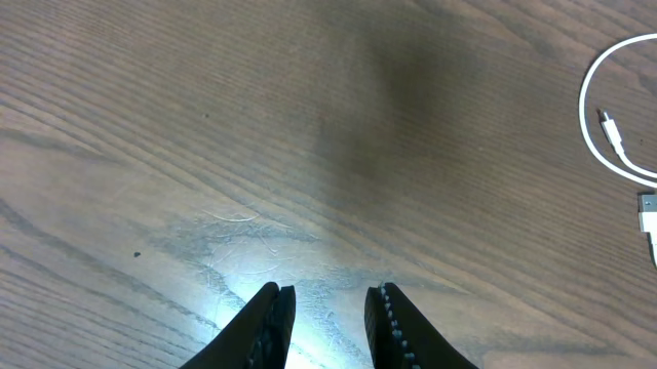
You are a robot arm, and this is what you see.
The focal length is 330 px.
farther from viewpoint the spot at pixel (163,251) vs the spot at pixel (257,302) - the spot at pixel (163,251)
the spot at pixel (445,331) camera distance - 22.3 cm
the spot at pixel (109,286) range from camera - 22.0 cm
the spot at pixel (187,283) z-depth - 22.1 cm
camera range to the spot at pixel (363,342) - 22.1 cm
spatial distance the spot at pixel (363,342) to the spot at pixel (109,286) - 17.4 cm
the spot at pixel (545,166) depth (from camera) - 23.4 cm
